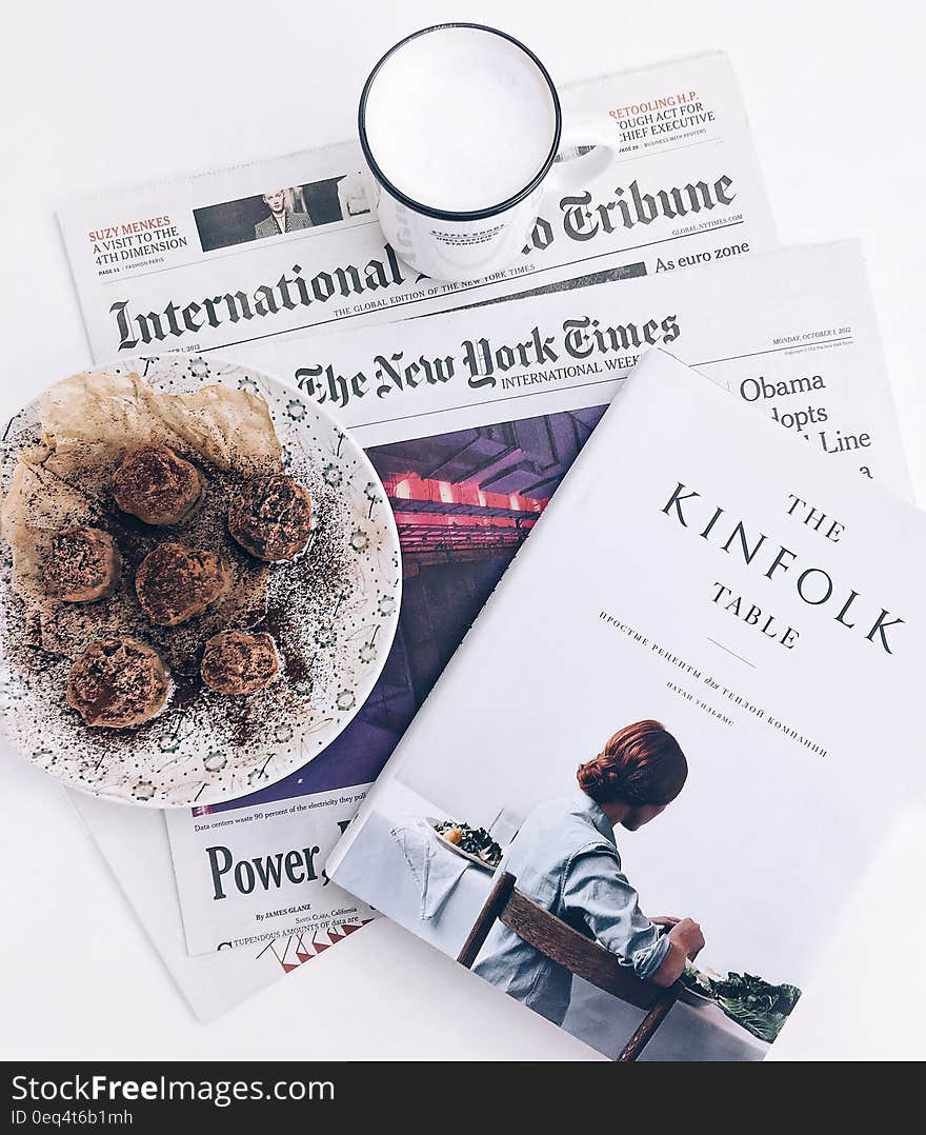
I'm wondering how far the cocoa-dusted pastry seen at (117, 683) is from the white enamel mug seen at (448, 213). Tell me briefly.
24.9 cm

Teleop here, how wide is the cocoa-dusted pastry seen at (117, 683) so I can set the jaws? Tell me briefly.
About 4.4 cm.

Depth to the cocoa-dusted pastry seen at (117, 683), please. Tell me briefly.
Close to 59.3 cm.

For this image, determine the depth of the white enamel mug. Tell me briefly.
56.8 cm or so.

